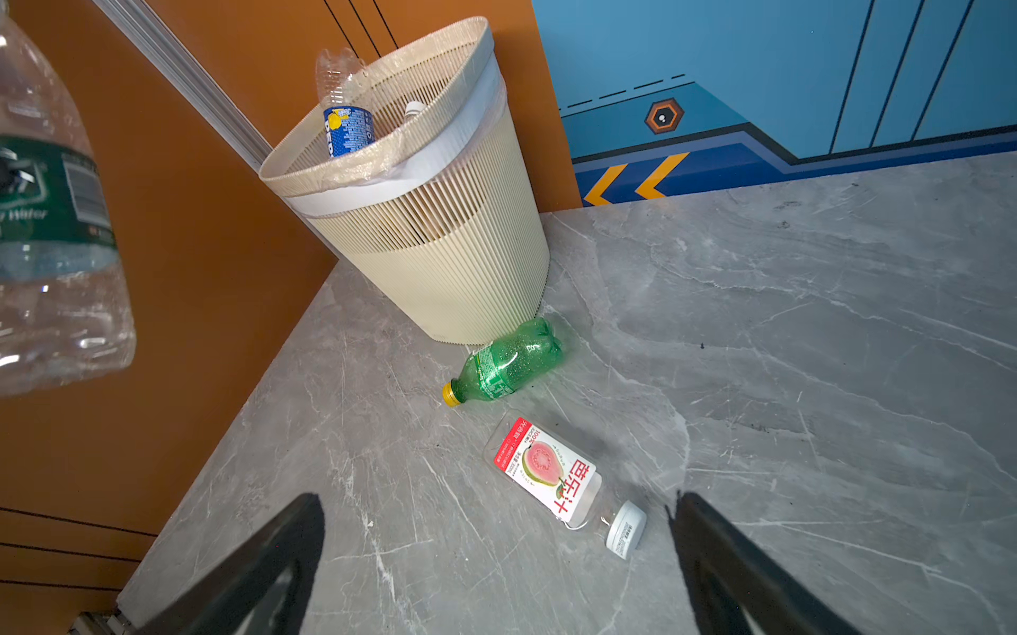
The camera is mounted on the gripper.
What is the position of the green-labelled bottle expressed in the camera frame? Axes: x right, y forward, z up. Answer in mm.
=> (28, 410, -52)
